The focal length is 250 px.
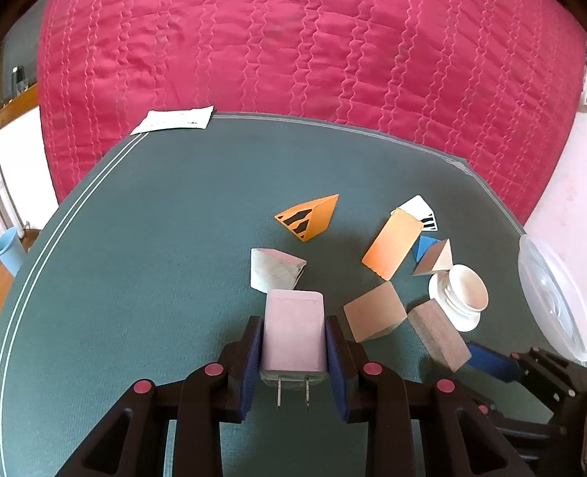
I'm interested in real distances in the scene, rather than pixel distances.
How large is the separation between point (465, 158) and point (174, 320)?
724 millimetres

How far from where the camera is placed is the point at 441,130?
48.7cm

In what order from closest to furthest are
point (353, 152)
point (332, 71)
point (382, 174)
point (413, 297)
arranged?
point (413, 297) → point (382, 174) → point (353, 152) → point (332, 71)

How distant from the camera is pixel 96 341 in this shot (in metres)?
0.116

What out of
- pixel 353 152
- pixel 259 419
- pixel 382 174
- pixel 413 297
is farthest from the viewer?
pixel 353 152

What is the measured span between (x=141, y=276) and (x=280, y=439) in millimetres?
148

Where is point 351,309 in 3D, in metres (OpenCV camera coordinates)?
(0.040, 0.049, 0.163)

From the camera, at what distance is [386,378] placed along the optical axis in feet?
0.224

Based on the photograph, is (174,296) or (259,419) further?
(174,296)

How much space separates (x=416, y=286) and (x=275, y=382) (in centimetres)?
14.9

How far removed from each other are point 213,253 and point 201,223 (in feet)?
0.127

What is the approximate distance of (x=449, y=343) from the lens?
14.1cm

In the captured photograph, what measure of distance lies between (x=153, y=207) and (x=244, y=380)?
20.6 centimetres

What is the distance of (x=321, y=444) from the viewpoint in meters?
0.100

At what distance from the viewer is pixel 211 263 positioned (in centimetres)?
18.0

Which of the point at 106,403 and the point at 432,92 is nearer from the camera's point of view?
the point at 106,403

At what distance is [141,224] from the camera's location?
0.198 m

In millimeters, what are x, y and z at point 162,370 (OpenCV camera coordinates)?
(-79, 77, 116)

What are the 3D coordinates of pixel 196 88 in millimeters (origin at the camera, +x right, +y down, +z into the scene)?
(-200, -316, 415)

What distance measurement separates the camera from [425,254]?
209 mm

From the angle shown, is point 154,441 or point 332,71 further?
point 332,71

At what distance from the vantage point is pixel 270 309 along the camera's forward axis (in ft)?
0.368

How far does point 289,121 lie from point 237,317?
407mm
